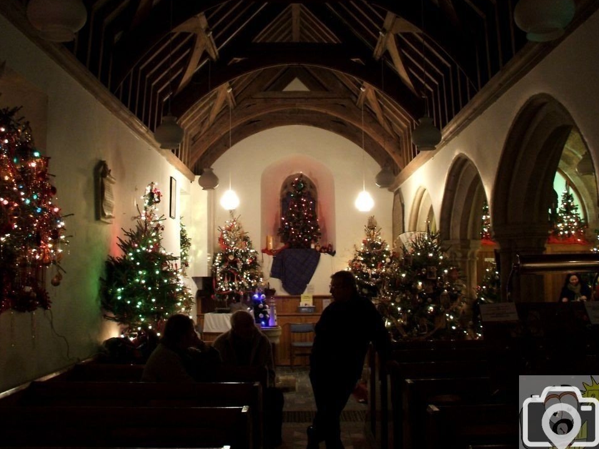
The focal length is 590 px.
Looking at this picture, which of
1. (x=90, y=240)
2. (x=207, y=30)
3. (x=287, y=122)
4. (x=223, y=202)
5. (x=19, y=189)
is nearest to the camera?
(x=19, y=189)

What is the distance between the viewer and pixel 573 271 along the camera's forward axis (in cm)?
400

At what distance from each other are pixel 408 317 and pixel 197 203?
6.39 metres

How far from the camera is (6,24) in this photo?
4.31 meters

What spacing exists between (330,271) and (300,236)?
3.25 feet

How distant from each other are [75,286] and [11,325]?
1.21 metres

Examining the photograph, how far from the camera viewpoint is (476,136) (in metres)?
7.38

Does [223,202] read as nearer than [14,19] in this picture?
No

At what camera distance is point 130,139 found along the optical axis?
7.62 metres

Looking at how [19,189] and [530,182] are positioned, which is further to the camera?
[530,182]

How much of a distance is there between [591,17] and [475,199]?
15.6 ft

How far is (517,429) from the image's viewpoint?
2621 mm

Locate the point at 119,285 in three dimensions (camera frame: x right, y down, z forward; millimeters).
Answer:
(-1948, 663, 6419)

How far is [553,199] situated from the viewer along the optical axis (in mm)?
11674

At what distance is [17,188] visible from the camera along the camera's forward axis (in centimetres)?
422

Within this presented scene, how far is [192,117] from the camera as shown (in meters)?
10.9

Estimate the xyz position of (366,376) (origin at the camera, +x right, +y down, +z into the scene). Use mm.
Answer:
(851, 1915, 7507)

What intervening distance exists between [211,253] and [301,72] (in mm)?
4259

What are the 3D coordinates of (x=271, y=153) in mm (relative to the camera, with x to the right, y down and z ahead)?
(-631, -1586, 13314)

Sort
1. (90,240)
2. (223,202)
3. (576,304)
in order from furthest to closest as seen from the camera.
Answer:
(223,202)
(90,240)
(576,304)

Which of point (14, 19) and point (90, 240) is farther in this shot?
point (90, 240)

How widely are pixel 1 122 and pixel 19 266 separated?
41.2 inches

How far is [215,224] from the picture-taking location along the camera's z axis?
13.0 meters
